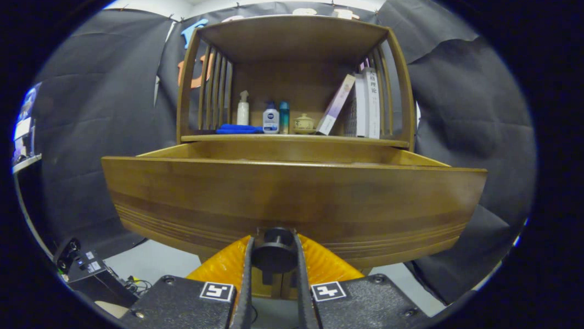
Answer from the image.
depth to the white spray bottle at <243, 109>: 63.2 centimetres
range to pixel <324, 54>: 53.8 centimetres
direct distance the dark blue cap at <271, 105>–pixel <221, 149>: 32.8 centimetres
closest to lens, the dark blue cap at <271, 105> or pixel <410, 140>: Pixel <410, 140>
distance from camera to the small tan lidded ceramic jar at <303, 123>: 59.6 centimetres
